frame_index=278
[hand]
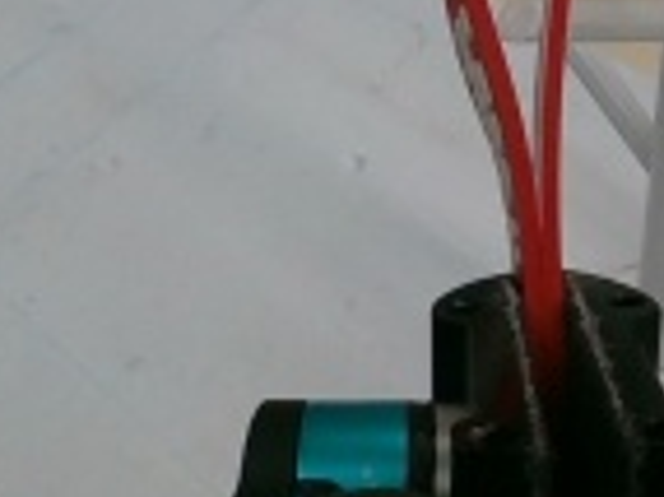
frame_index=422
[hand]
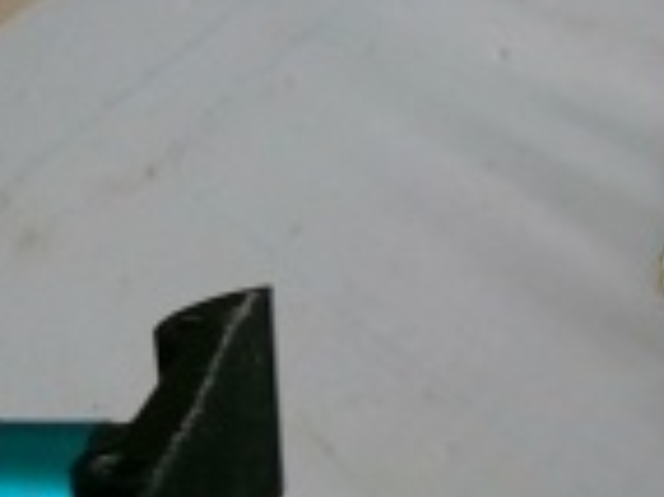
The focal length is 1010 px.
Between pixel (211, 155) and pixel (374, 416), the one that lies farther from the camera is pixel (211, 155).
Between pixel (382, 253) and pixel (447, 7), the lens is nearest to pixel (382, 253).
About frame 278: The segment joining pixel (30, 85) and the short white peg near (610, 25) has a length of 29.3 cm.
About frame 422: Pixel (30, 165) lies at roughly 44.6 cm from the camera.
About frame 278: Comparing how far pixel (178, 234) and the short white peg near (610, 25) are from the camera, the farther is pixel (178, 234).
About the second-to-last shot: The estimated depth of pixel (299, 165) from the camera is 35.4 cm.
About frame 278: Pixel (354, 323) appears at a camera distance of 31.2 cm.
